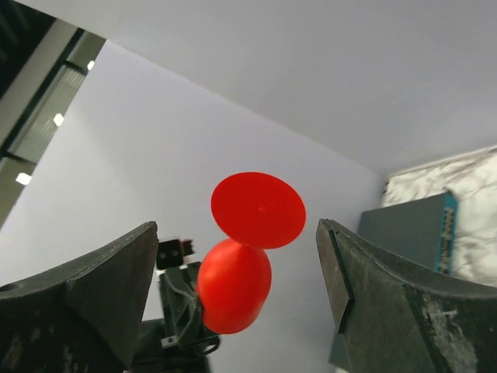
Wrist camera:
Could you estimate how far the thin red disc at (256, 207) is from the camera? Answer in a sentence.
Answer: The depth of the thin red disc at (256, 207) is 22.8 cm.
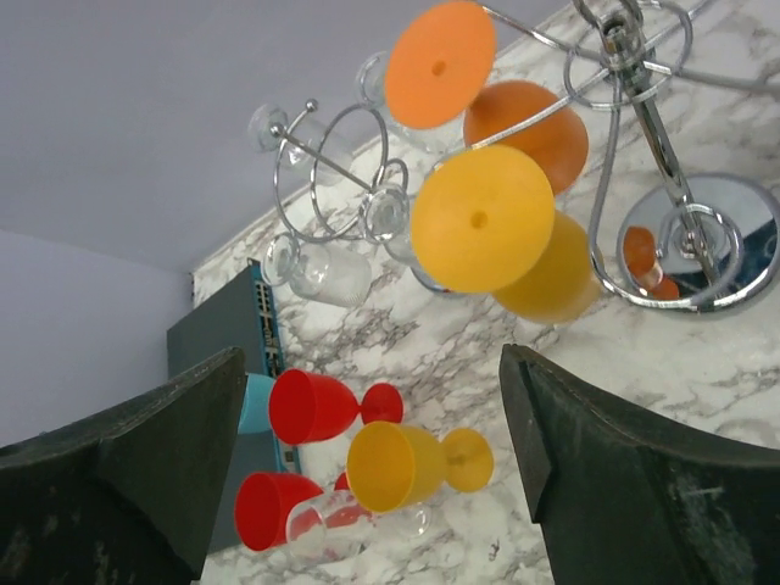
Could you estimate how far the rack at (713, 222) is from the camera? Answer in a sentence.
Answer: The depth of the rack at (713, 222) is 45.3 cm.
